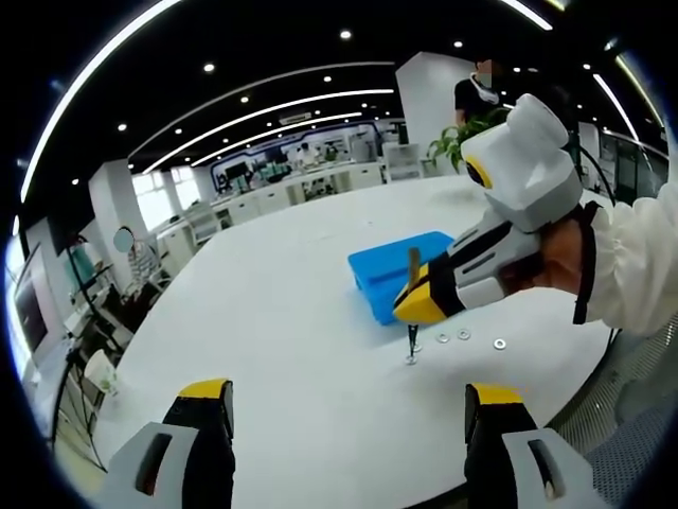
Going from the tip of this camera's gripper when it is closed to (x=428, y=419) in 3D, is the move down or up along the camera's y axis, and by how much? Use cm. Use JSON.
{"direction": "down", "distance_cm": 6.8}

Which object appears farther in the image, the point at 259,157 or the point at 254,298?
the point at 259,157

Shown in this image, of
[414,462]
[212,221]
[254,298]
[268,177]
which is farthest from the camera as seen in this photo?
[268,177]

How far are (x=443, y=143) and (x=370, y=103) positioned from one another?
18.232 feet

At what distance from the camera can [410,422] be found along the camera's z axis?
0.533 ft

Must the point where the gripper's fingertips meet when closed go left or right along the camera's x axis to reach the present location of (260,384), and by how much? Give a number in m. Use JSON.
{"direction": "left", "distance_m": 0.110}

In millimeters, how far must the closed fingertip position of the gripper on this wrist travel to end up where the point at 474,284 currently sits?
92

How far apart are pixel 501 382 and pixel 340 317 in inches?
8.56

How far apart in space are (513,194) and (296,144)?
5983 millimetres

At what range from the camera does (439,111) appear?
95.97 inches

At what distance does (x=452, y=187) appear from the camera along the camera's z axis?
846mm

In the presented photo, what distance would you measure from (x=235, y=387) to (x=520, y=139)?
343mm

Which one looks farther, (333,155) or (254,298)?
(333,155)

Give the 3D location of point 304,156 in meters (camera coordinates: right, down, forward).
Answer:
(-1.135, -2.877, 4.755)

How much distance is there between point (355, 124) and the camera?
4.814 meters

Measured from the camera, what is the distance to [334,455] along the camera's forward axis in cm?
14.7

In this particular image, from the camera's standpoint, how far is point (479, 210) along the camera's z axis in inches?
22.24

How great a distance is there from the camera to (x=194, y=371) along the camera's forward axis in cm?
24.6

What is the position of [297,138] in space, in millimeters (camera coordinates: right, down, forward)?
(-1395, -3514, 4818)

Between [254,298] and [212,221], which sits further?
[212,221]

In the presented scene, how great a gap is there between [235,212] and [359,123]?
428.7 cm

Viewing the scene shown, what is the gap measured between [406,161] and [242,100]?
292.0 cm

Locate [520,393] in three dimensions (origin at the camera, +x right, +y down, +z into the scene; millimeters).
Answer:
(163, 114, 148)

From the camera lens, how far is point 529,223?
3.75 inches

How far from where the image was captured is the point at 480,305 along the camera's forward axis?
13.4 cm

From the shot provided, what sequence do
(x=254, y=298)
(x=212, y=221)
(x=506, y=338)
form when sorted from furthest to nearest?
(x=212, y=221) > (x=254, y=298) > (x=506, y=338)

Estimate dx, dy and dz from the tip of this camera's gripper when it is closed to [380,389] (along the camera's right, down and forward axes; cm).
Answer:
(2.5, 5.3, 8.4)
